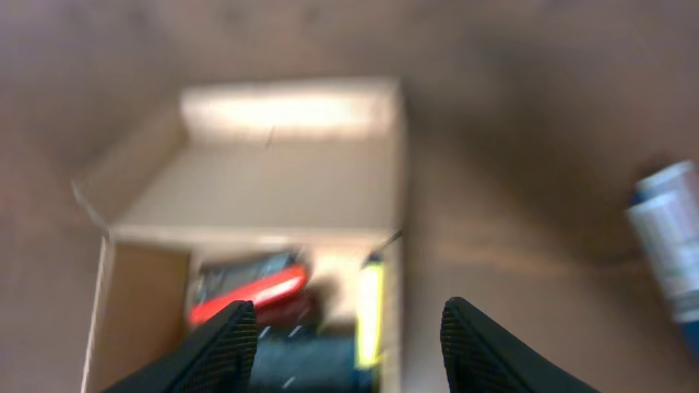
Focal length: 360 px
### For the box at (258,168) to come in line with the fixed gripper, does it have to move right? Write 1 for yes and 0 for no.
1

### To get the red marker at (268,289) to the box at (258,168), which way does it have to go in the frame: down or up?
Up.

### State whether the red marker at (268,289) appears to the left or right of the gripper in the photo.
Left.

